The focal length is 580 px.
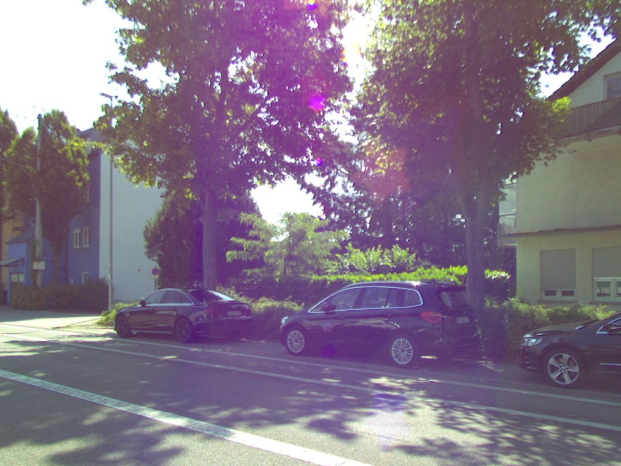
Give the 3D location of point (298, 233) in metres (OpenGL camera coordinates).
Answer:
(-0.44, -0.04, -21.83)

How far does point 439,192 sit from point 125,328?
893 inches

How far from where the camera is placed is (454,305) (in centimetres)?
1081

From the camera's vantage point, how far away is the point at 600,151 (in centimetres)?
1859

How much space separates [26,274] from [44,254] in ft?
5.46

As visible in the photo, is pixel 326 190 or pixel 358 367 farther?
pixel 326 190

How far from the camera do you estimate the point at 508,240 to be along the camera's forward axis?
21.9 metres

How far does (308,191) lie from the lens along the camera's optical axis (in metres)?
36.6

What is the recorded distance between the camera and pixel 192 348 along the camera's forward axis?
14.5m

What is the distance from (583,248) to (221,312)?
12044 mm

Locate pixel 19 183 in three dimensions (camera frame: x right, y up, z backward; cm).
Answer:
(-1620, 263, -3249)

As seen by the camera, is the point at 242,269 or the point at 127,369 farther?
the point at 242,269

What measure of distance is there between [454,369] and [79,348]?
8685 mm

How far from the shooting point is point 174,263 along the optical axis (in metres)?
26.2

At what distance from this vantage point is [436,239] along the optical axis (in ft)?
111

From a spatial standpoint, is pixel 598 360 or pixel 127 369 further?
pixel 127 369

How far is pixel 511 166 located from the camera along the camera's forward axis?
1216 centimetres

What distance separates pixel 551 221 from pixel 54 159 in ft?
83.6

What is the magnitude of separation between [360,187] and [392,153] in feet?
73.4

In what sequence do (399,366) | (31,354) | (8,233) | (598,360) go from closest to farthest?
(598,360), (399,366), (31,354), (8,233)

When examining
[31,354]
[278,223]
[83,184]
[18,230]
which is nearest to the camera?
[31,354]

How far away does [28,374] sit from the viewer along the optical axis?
909 centimetres

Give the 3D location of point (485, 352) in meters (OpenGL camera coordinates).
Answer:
(3.66, -2.43, -11.86)
